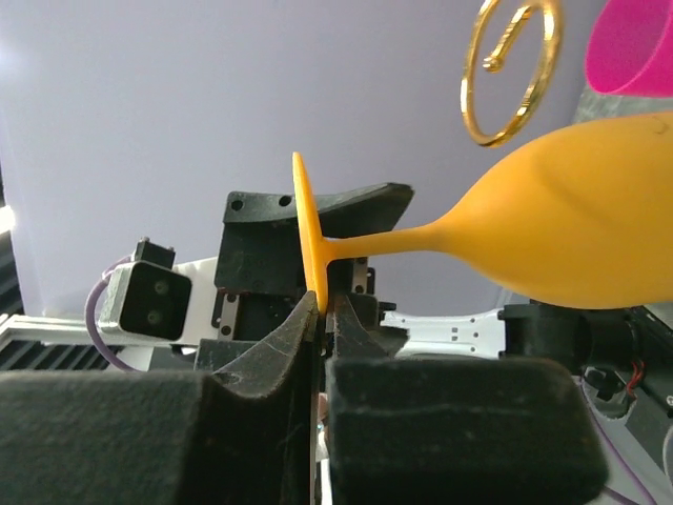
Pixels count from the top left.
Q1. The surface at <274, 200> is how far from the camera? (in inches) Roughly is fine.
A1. 10 in.

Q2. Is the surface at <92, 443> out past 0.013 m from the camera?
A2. Yes.

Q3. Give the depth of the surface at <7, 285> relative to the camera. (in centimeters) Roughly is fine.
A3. 170 cm.

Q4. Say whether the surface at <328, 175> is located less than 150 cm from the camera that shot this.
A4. Yes.

